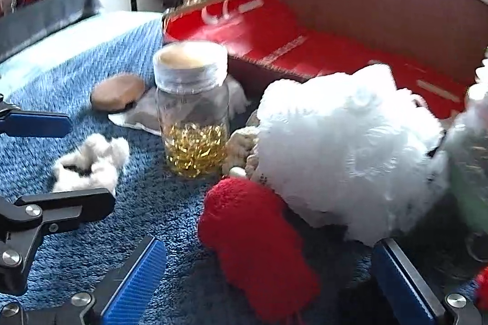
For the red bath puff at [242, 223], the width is four centimetres.
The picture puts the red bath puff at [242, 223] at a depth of thirteen centimetres.
